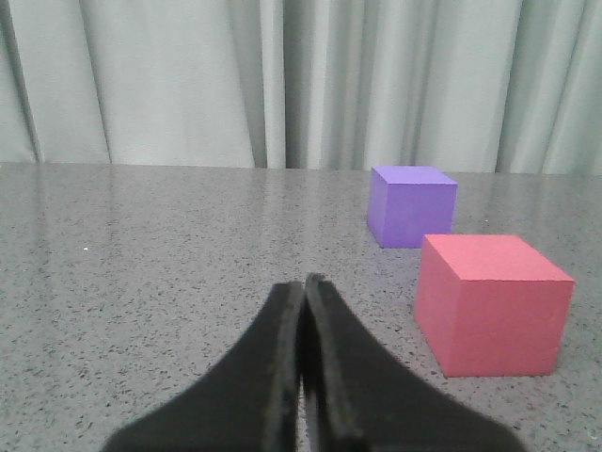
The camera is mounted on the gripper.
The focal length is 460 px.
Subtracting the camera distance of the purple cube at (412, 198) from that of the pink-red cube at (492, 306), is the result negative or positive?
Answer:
negative
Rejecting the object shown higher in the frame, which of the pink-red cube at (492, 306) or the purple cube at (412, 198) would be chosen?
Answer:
the pink-red cube
